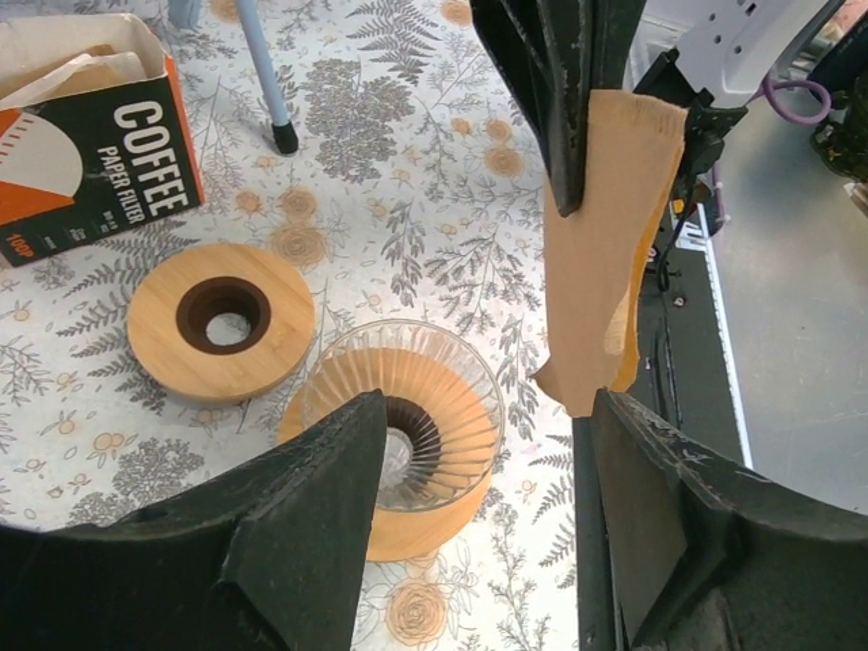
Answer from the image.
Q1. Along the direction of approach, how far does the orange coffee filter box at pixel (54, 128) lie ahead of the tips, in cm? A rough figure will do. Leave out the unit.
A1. 23

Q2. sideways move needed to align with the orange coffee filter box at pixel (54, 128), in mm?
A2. left: 259

